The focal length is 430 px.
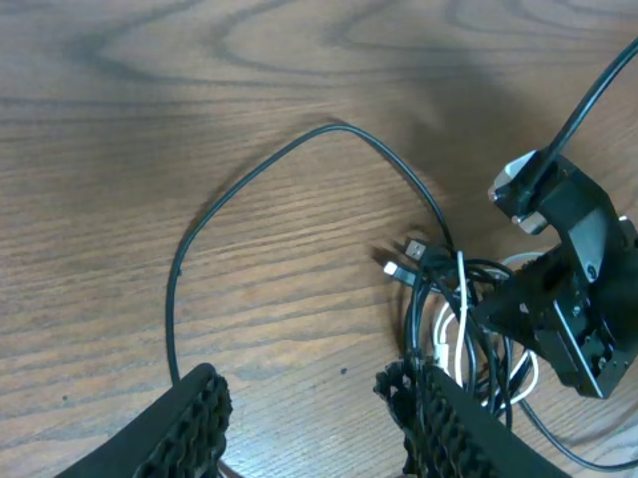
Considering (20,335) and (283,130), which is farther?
(283,130)

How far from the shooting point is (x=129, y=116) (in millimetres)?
293

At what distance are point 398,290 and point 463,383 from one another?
8.7 cm

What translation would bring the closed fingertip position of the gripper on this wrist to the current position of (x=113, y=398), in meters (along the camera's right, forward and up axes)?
(-0.120, 0.157, -0.060)

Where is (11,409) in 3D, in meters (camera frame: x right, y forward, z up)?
(-0.168, 0.234, -0.093)

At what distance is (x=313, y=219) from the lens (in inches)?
12.68

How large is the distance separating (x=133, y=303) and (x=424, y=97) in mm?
294

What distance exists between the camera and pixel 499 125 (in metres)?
0.411

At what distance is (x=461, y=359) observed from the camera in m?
0.333

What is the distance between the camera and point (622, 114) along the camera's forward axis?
0.483 meters

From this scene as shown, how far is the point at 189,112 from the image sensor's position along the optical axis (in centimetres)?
30.9

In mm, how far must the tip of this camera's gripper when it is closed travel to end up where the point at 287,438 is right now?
210

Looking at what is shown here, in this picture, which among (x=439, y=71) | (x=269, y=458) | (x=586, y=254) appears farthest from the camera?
(x=439, y=71)

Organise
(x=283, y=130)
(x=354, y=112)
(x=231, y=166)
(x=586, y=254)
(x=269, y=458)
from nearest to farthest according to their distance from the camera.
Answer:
(x=586, y=254), (x=269, y=458), (x=231, y=166), (x=283, y=130), (x=354, y=112)

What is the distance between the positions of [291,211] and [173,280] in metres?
0.096

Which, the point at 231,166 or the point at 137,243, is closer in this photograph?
the point at 137,243

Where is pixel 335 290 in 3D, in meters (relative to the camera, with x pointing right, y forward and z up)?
(0.012, 0.315, -0.037)

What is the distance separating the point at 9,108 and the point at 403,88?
0.969 ft

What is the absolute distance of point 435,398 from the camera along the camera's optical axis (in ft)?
0.262

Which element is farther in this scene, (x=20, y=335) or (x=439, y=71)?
(x=439, y=71)

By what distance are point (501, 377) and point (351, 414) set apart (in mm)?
122

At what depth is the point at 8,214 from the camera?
25.5cm

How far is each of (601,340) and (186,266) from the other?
247 millimetres

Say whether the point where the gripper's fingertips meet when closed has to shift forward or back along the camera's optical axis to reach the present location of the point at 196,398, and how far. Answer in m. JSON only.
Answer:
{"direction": "back", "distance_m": 0.019}

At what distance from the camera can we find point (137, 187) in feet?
0.933

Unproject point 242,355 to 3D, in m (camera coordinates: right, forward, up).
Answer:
(-0.050, 0.283, -0.076)

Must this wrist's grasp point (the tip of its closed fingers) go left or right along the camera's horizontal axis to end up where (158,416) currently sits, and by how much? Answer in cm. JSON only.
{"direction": "left", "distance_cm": 2.5}
